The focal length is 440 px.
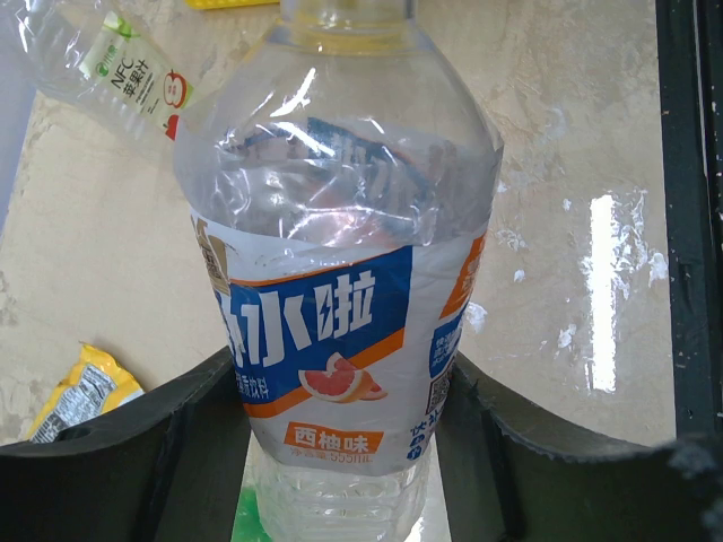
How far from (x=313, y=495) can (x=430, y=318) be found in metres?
0.072

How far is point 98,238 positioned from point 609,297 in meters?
0.511

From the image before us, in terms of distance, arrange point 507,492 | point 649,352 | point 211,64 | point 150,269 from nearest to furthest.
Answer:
point 507,492, point 649,352, point 150,269, point 211,64

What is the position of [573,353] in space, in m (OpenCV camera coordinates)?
(0.157, 0.061, 0.336)

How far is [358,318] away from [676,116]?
0.388 metres

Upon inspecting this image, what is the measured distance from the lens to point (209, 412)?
96 millimetres

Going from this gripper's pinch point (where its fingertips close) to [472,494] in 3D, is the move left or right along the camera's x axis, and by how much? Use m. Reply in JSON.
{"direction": "right", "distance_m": 0.028}

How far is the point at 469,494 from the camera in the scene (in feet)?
0.287

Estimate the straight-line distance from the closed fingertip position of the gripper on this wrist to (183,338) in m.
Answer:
0.333

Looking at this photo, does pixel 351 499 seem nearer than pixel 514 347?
Yes

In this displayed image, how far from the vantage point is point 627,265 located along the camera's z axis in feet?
1.108

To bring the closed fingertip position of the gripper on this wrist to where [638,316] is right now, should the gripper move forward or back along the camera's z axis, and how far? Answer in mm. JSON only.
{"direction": "forward", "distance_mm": 181}

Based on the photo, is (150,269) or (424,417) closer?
(424,417)

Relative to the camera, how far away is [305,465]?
11.4 cm

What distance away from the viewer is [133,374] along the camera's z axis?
437mm

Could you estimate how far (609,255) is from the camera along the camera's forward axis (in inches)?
13.49

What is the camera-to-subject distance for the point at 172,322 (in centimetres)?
43.7

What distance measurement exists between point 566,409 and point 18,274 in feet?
1.945

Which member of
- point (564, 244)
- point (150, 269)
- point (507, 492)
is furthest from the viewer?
point (150, 269)

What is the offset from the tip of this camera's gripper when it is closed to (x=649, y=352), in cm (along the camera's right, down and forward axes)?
(21.6, 3.4, 17.4)

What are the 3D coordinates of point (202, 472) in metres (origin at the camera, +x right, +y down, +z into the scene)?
(-0.035, 0.042, 0.093)

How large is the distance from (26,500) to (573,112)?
42.0 cm

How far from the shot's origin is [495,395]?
9.4 cm

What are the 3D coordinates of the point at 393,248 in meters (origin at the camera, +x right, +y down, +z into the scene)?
(0.004, -0.004, 0.075)

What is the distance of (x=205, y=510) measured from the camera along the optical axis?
0.308 ft

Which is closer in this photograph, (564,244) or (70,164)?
(564,244)
